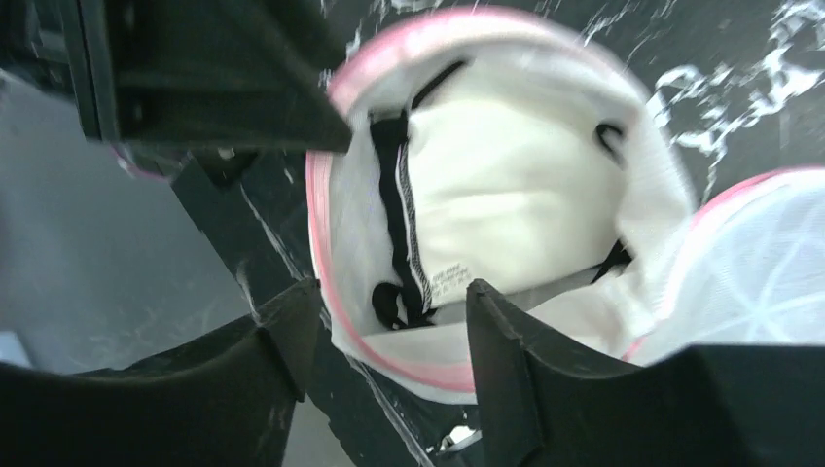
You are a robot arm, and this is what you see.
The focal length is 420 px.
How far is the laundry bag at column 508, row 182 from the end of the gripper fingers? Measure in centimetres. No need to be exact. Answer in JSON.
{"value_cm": 11}
